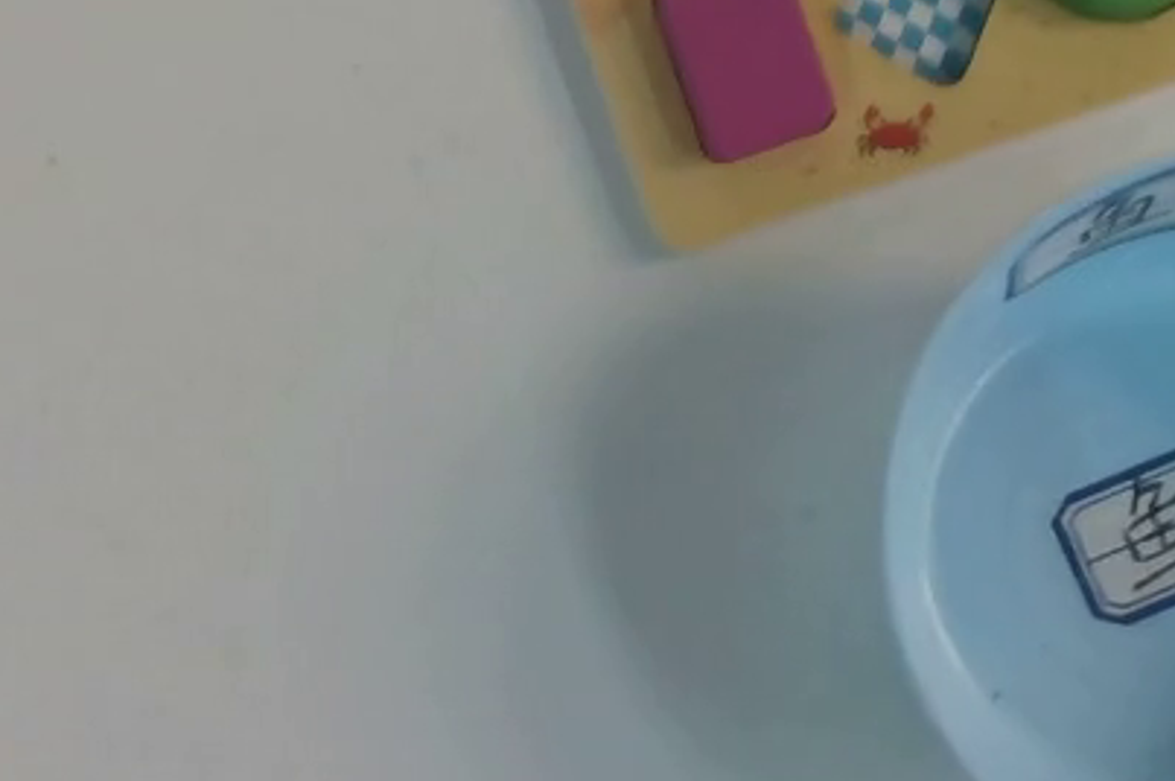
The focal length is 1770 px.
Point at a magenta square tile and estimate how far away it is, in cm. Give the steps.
Position in the image: (744, 50)
Endpoints: (677, 76), (809, 30)
Apparent size = √((809 − 677)² + (76 − 30)²) = 140 px
Physical size ≈ 2.5 cm
Distance from the camera = focal length × physical size / apparent size = 1770 × 2.5 / 140 = 31.6 cm
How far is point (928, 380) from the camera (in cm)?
28.7
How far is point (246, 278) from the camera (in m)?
0.315
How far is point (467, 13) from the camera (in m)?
0.319
